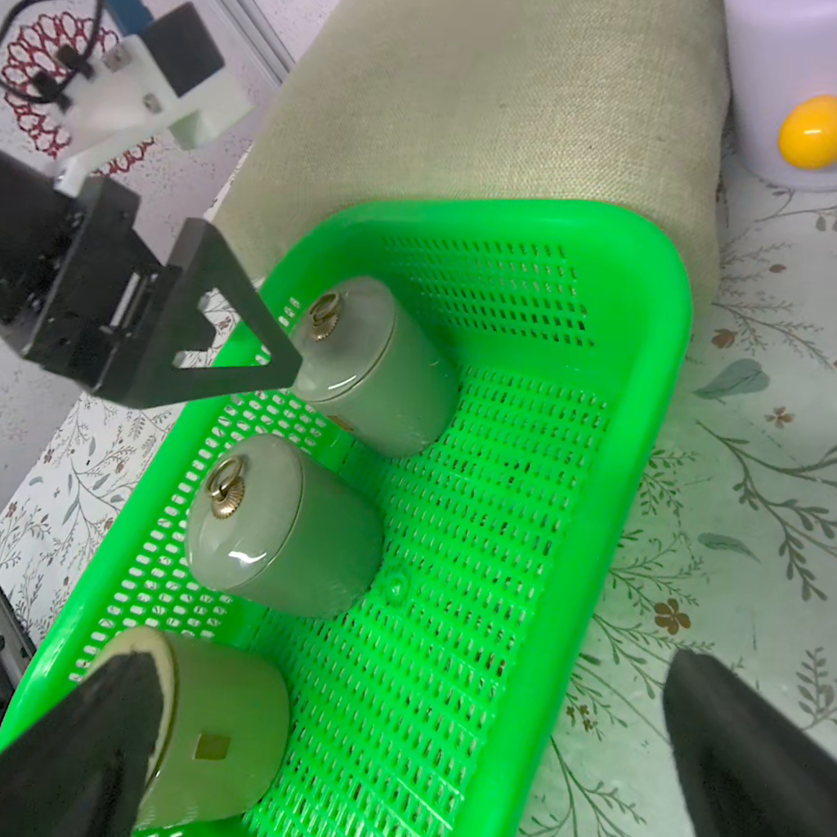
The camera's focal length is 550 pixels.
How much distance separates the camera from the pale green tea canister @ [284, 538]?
27.5 cm
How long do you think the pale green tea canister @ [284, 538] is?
11.0 cm
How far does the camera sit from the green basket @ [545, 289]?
30.2 cm
